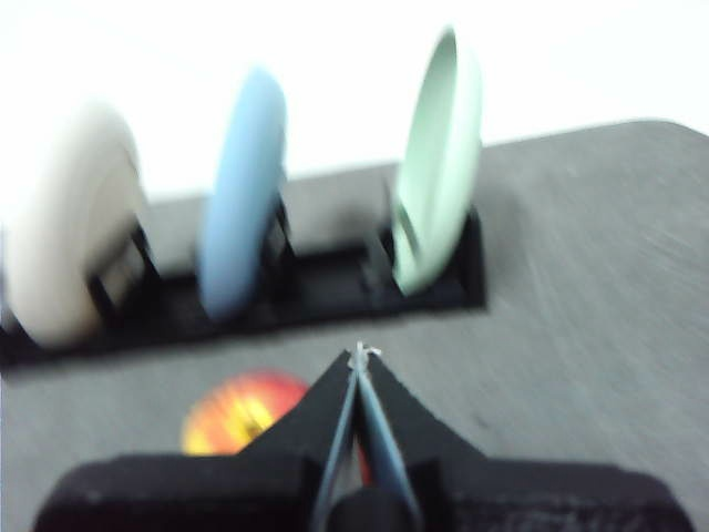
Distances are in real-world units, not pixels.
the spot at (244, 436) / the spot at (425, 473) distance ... 19 cm
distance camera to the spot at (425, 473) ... 6 cm
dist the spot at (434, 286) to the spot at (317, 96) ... 43 cm
